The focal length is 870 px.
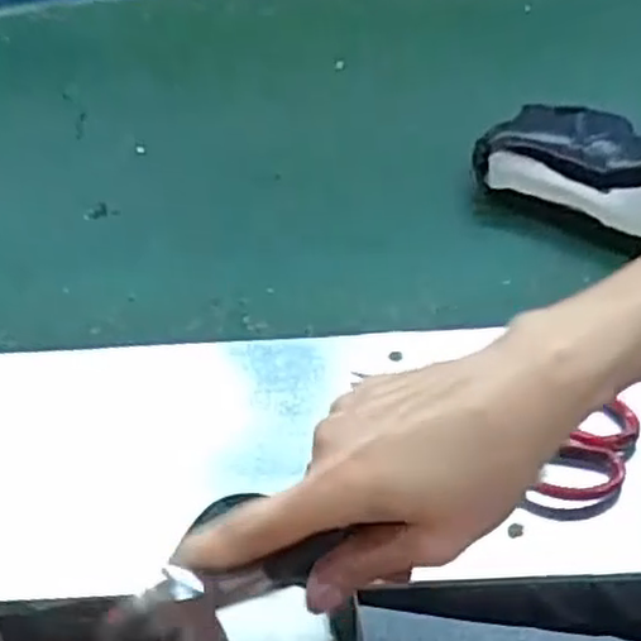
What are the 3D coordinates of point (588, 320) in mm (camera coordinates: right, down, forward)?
(96, 1, 317)

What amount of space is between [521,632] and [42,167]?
72.2 cm

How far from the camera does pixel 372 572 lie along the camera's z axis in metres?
0.32

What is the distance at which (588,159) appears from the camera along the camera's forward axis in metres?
0.80

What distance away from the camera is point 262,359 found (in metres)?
0.68

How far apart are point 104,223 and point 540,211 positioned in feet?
1.39

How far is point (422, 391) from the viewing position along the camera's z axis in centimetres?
31.8

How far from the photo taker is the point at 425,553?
30.1 centimetres

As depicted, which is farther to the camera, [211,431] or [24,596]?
[211,431]

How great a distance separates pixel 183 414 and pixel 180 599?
0.35 metres

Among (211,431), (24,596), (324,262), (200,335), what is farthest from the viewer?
(324,262)

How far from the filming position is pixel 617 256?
30.94 inches

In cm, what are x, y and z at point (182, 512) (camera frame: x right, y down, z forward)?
(-9.5, 13.4, 59.3)

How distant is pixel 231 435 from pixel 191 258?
259mm

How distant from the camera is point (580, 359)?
0.30 metres

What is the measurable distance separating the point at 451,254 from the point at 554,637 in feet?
1.30

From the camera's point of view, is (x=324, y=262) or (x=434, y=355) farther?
(x=324, y=262)

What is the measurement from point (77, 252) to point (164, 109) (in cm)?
24.3

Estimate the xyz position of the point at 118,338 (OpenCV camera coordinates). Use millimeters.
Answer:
(-172, 18, 756)

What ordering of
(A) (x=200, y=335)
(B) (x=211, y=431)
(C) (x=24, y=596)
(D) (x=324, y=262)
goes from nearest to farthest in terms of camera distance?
1. (C) (x=24, y=596)
2. (B) (x=211, y=431)
3. (A) (x=200, y=335)
4. (D) (x=324, y=262)

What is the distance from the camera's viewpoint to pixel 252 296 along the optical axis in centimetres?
77.7

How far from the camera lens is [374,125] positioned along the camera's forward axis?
3.768 ft
